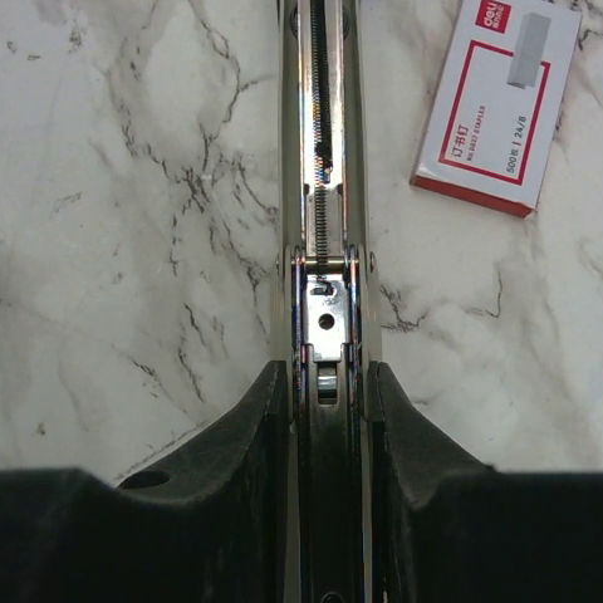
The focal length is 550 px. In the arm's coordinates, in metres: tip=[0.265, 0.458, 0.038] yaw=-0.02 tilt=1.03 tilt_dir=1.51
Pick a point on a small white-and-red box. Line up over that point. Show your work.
Small white-and-red box: at (493, 119)
Where the gripper would land: (334, 373)
Gap right in the image ≈ 0.049 m
Gap up in the image ≈ 0.079 m
Image right, in the arm's axes = (cos(yaw), sin(yaw)) = (cos(-0.02), sin(-0.02)) = (1.000, -0.020)
Image up, in the arm's axes = (-sin(yaw), cos(yaw)) = (0.020, 1.000)
Move = gap right × image right + gap up × image up = 0.049 × (1.000, -0.020) + 0.079 × (0.020, 1.000) = (0.051, 0.078) m
New position = tip + move = (0.265, 0.458) + (0.051, 0.078) = (0.316, 0.536) m
Length of the move = √(0.051² + 0.078²) = 0.093 m
Lined up to begin with (within 0.02 m)? 0.093 ≥ 0.02, so no
